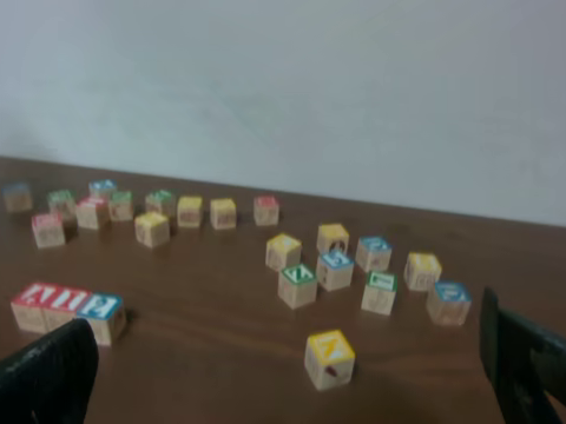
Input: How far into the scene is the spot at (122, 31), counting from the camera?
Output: 22.5 inches
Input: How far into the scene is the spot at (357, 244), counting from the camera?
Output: 20.2 inches
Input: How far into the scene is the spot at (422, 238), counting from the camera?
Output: 21.2 inches
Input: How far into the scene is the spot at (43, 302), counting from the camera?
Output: 13.1 inches
